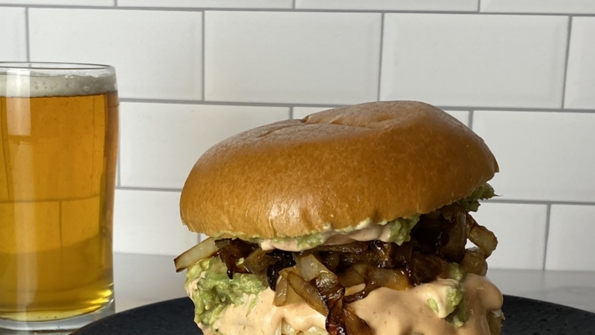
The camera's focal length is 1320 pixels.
What's the biggest dimension of the toasted bun at x=334, y=171? Answer in cm. Tell me briefly. Measured along its longest side, the toasted bun at x=334, y=171 is about 10.6 centimeters.
